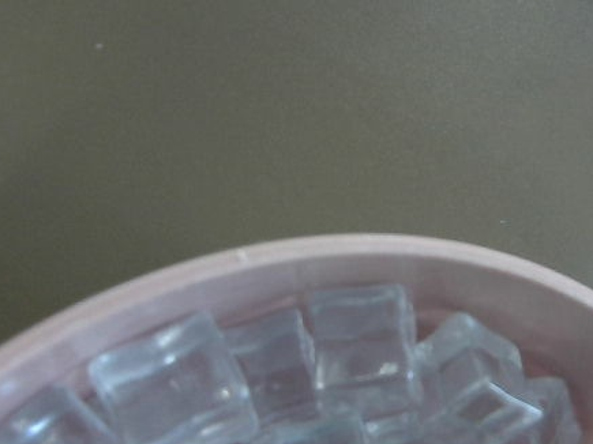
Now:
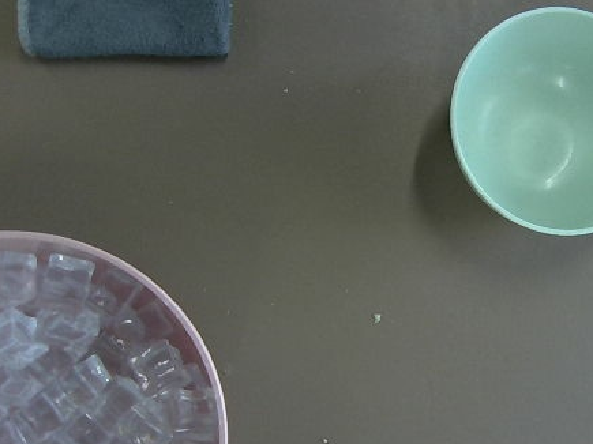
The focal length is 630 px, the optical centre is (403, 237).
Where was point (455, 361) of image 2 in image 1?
out of view
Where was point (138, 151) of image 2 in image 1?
[467, 112]
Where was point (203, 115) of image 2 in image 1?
[582, 73]
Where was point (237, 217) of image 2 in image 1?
out of view
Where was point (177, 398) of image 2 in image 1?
out of view
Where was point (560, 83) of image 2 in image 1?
out of view
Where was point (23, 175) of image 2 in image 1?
[258, 107]
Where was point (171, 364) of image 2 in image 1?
out of view
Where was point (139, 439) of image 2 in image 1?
out of view
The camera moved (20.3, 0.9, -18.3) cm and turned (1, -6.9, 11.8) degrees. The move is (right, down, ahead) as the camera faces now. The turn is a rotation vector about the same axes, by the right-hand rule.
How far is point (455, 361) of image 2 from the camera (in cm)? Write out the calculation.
Same point in image 1: out of view, so can't triangulate
Depth ≈ 40.6 cm
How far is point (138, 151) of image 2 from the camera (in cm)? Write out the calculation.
Same point in image 1: (467, 112)
Lens distortion: small
Corrected for the turn = (467, 112) rotated by (-1, 6.9, -11.8) degrees = (518, 103)
Shift in x = 518 − 138 = 380 px
Pixels from centre = 518 − 403 = 115 px
Depth = (focal length × move right − pixels from centre × move ahead) / shift = (630 × 20.3 − 115 × (-18.3)) / 380 = (12789 − (-2104.5)) / 380 = 14893.5 / 380 = 39.2 cm
